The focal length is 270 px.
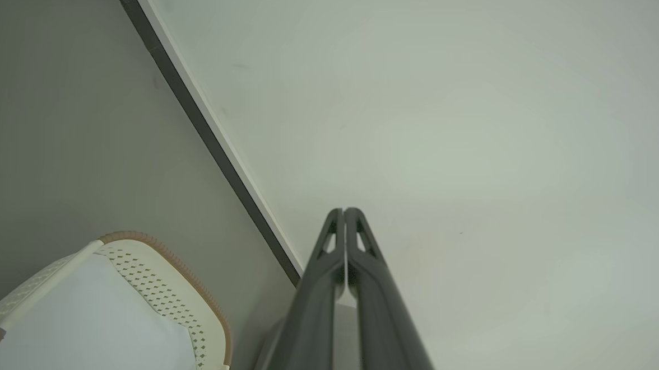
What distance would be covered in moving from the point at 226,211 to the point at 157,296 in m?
0.33

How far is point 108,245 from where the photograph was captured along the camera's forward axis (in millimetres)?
352

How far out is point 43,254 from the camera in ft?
1.24

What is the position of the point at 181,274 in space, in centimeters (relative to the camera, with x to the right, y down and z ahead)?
(-22.9, 14.0, 42.2)

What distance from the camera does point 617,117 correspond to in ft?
1.84

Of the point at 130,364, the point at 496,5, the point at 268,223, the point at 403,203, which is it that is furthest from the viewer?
the point at 268,223

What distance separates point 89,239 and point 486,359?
4.492 feet

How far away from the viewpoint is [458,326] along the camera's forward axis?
978 mm

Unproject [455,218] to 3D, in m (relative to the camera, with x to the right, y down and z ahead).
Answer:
(0.354, 0.093, 0.751)

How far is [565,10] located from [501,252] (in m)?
0.61

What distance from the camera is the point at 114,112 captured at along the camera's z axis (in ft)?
1.76

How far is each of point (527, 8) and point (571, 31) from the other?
103 mm

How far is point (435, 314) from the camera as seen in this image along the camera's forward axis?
3.163 feet

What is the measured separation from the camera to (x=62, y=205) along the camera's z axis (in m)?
0.42

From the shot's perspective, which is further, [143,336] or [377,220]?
[377,220]

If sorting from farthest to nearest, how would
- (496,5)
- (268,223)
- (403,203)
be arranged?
(268,223), (403,203), (496,5)

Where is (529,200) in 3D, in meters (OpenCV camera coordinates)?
(0.527, 0.040, 0.691)

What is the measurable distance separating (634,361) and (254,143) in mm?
1660

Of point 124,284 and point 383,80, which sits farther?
point 383,80

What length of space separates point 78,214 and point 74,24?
35.4 centimetres

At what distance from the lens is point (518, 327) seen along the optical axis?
0.94 metres

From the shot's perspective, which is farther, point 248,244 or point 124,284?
point 248,244

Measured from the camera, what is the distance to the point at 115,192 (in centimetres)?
50.2
